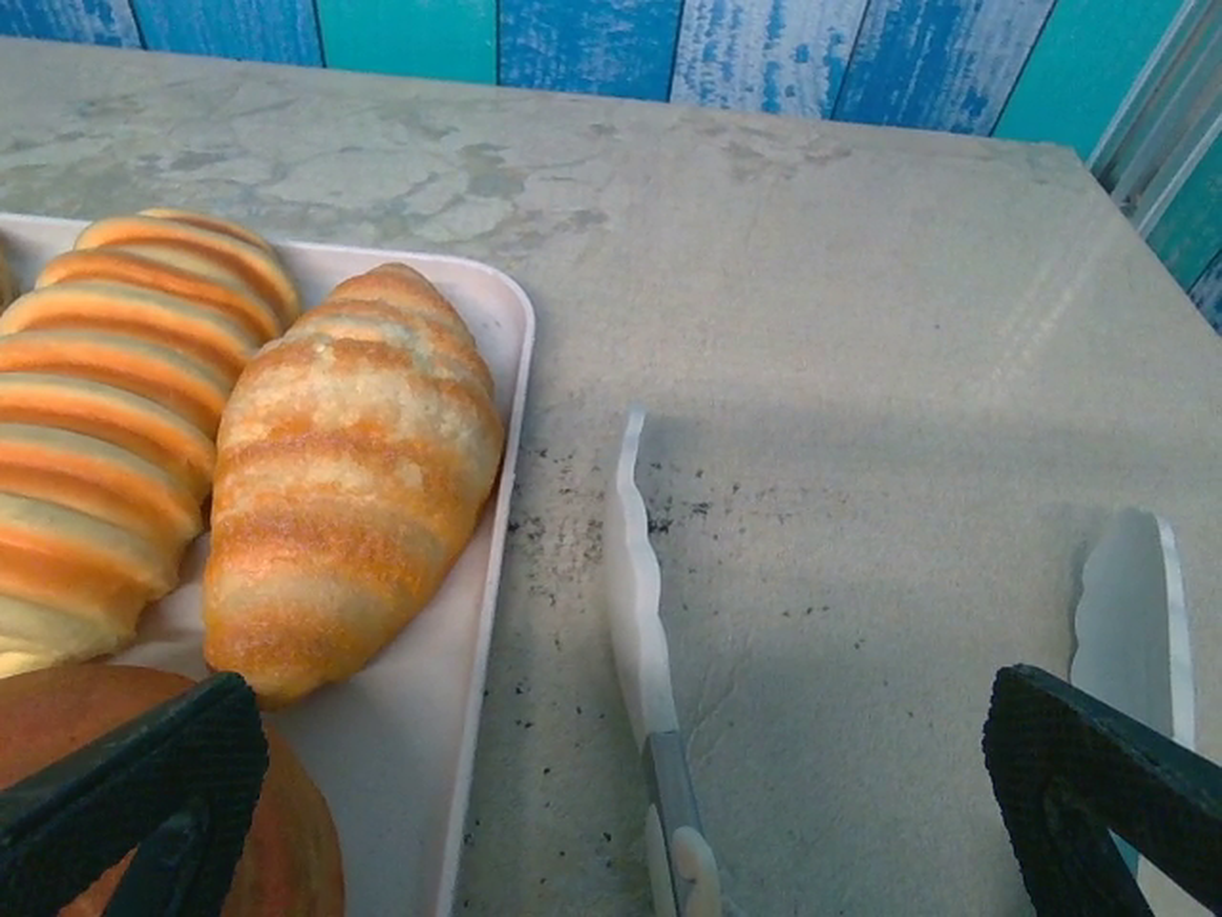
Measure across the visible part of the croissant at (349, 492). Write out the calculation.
Physical span ≈ 6.4 cm
Edges: (226, 413), (455, 561)
Apparent span = sqrt((455 - 226)^2 + (561 - 413)^2) = 273 px
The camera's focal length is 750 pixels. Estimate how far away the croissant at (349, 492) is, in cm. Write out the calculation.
Distance from the camera = focal length * physical span / apparent span = 750 * 6.4 / 273 = 17.6 cm
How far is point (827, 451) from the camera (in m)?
0.241
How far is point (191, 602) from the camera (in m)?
0.181
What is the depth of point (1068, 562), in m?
0.221
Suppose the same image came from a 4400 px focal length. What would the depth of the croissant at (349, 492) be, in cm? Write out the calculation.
Distance from the camera = focal length * physical span / apparent span = 4400 * 6.4 / 273 = 103.2 cm
